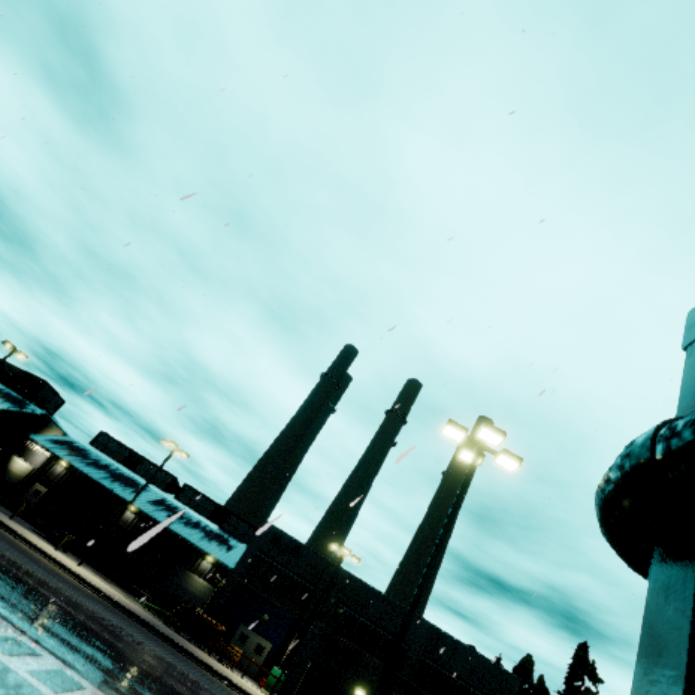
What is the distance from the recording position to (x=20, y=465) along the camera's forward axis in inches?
1933

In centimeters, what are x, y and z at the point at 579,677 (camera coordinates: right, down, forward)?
(1715, 2433, 3462)

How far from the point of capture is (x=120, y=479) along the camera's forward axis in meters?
49.1

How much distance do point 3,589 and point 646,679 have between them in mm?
18346

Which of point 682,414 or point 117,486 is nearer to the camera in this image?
point 682,414

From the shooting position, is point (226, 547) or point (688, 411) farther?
point (226, 547)

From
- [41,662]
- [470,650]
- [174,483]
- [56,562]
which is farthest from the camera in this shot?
[174,483]

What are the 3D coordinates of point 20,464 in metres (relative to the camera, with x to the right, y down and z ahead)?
(-32.25, 11.58, 49.01)

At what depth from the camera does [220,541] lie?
4711cm

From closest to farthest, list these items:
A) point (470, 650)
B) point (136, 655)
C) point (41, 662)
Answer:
1. point (41, 662)
2. point (136, 655)
3. point (470, 650)

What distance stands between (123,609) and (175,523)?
17361mm

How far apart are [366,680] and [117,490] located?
28.1 meters

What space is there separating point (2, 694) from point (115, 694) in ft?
16.5

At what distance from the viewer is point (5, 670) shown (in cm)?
983

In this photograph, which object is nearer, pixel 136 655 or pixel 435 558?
pixel 435 558

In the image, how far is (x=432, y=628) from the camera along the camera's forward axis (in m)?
40.3

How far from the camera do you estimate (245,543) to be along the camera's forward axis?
52.1 metres

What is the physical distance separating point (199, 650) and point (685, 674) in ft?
110

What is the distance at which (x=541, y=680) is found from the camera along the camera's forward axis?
205 feet

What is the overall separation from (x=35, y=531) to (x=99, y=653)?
99.9 ft

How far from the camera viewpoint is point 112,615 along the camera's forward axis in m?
25.2

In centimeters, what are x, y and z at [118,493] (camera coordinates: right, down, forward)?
(-2090, 1352, 4516)

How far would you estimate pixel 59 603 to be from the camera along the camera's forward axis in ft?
63.8
